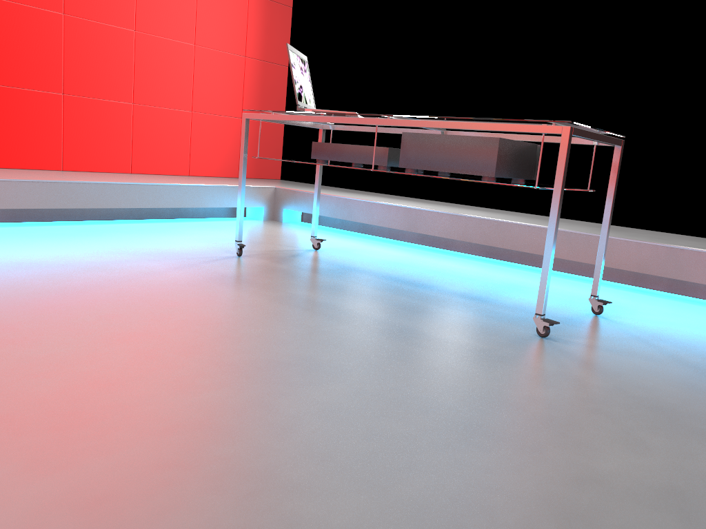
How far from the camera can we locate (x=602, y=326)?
2211 millimetres

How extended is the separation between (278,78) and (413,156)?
3305 mm

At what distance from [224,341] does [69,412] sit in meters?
0.54

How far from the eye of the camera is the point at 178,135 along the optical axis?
4715 millimetres

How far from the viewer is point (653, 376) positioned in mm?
1696

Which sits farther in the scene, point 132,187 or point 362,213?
point 362,213

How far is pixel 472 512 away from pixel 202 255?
7.10 feet

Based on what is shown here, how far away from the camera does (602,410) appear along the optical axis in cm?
141

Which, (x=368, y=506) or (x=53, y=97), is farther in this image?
(x=53, y=97)

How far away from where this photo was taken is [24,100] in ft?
12.6

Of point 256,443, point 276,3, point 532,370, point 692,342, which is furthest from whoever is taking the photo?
point 276,3

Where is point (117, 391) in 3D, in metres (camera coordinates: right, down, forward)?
(-0.49, 0.26, 1.27)

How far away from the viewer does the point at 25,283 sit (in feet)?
6.81

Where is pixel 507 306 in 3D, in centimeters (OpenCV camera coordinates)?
(61, 17, 239)

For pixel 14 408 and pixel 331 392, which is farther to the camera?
pixel 331 392

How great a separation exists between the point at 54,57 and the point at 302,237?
1979 millimetres

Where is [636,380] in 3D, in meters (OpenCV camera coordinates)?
(0.76, 0.31, 1.65)

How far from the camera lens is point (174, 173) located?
4.75m

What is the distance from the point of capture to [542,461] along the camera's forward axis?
113 cm

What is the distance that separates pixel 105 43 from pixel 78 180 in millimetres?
1312

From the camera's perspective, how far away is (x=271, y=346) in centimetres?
165

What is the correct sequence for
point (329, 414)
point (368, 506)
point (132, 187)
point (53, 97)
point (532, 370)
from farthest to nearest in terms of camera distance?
point (53, 97), point (132, 187), point (532, 370), point (329, 414), point (368, 506)

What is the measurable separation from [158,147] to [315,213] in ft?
6.25
